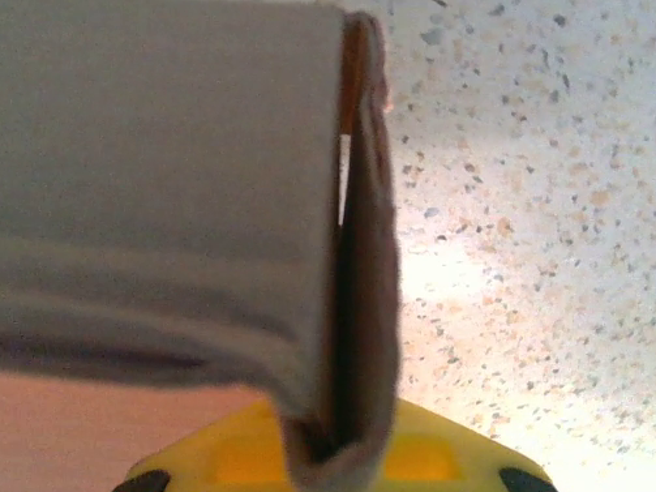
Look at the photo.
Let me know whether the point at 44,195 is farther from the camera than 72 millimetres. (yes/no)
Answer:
yes
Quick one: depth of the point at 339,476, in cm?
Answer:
about 6.3 centimetres
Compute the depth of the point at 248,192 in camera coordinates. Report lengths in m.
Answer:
about 0.093 metres
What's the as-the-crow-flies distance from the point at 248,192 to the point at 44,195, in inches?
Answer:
about 1.5 inches
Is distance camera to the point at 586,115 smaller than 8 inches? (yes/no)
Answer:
yes
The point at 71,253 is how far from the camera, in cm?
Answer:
about 8.7 centimetres
